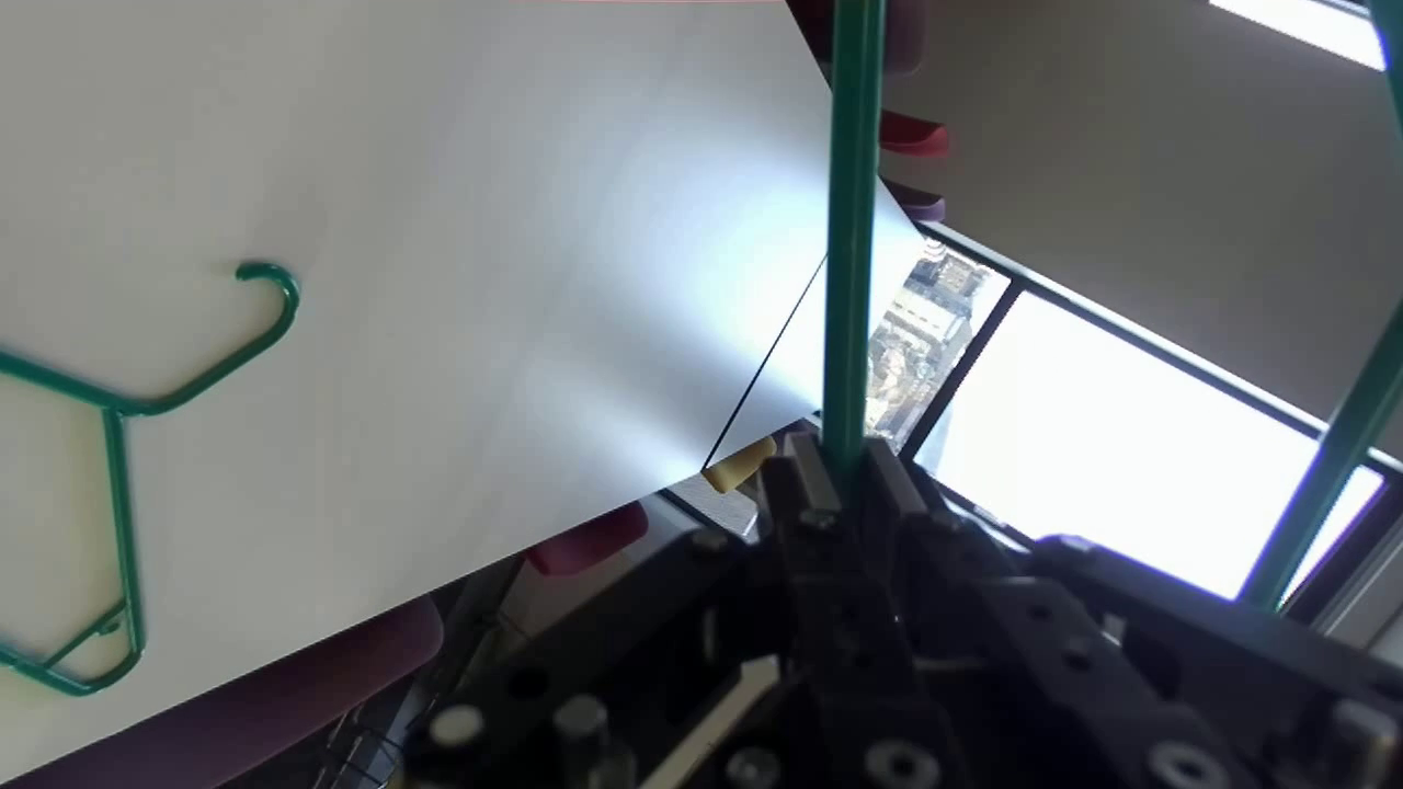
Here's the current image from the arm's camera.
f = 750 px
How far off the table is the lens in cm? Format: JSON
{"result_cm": 34.8}
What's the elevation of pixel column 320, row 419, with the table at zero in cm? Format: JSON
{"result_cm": 0.0}
